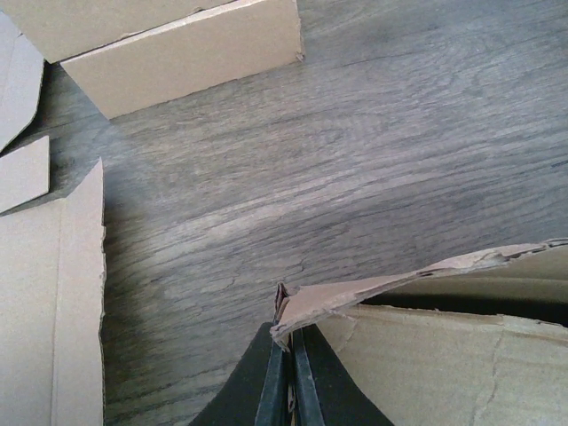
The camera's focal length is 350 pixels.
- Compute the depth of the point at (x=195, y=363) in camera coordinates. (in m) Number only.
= 0.203
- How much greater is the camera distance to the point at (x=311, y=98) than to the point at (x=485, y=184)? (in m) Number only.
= 0.056
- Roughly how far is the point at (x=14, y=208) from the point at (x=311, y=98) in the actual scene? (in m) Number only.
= 0.253
